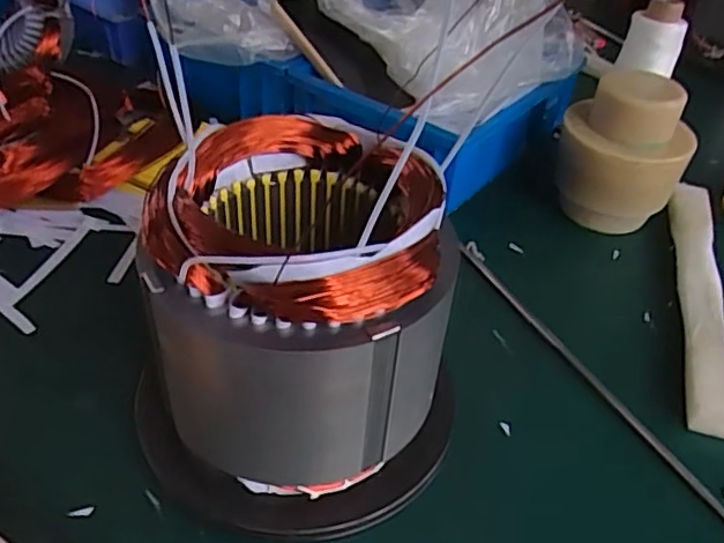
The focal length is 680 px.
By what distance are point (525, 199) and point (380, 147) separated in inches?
13.03

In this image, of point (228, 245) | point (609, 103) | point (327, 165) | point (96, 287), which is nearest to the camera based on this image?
point (228, 245)

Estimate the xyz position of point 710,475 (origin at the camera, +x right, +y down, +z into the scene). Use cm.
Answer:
(21.9, 12.8, 41.7)

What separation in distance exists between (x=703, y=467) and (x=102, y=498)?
1.189 ft

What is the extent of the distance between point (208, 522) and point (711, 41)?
95.9 cm

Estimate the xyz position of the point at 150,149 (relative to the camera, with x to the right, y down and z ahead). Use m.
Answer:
(-0.194, -0.112, 0.632)

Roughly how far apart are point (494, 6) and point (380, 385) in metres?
0.374

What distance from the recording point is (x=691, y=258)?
0.571 metres

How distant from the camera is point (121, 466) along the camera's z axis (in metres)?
0.393

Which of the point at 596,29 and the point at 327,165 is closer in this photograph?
the point at 327,165

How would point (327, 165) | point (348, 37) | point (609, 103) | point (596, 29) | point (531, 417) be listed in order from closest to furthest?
point (327, 165)
point (531, 417)
point (609, 103)
point (348, 37)
point (596, 29)

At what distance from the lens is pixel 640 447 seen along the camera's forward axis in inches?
16.80

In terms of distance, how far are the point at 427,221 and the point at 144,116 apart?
0.475 metres

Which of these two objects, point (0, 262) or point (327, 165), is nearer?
point (327, 165)

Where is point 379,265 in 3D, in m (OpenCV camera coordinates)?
(0.007, -0.003, 0.285)

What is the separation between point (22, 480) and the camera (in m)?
0.385

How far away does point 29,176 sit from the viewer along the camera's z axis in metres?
0.607

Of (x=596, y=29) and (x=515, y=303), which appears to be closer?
(x=515, y=303)

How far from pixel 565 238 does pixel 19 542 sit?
47.1cm

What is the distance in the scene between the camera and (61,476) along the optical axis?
38.6cm

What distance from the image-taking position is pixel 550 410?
448 millimetres

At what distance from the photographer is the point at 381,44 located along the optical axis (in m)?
0.636

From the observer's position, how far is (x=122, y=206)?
58.7 centimetres
